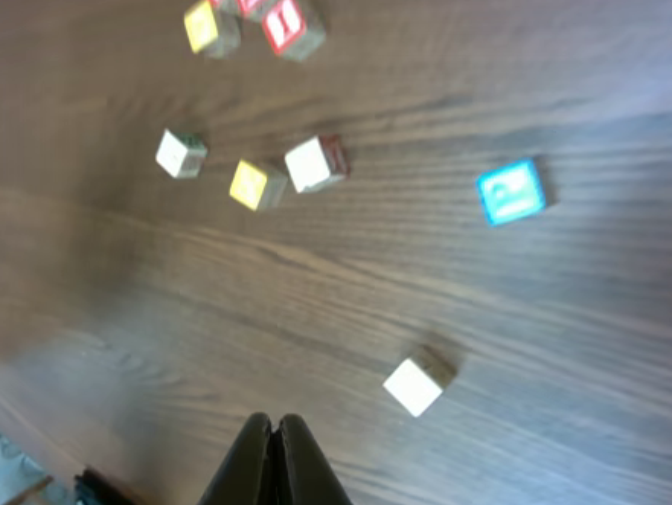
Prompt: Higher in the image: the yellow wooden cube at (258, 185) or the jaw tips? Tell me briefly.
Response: In the image, the yellow wooden cube at (258, 185) appears higher than the jaw tips.

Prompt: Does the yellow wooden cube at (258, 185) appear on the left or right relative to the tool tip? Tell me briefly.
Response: Left.

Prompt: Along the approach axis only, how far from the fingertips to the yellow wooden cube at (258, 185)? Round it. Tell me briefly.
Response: 12 inches or so.

